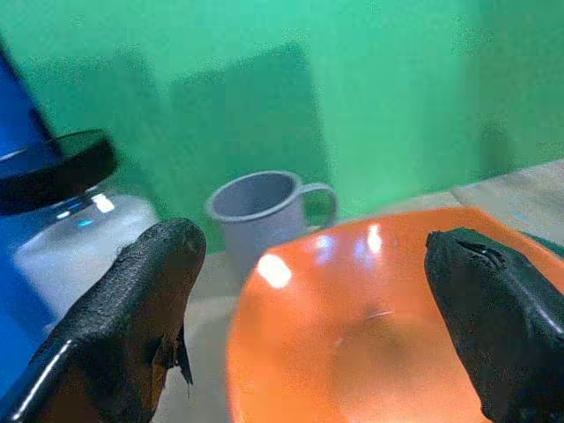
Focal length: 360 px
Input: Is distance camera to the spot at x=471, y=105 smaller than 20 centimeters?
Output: Nope.
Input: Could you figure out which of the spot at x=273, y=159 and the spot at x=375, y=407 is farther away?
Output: The spot at x=273, y=159.
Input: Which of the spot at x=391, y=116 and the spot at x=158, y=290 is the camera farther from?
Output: The spot at x=391, y=116.
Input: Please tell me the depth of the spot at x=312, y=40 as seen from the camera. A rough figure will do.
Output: 31 centimeters.
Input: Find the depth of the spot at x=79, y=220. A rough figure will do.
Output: 26 centimeters.
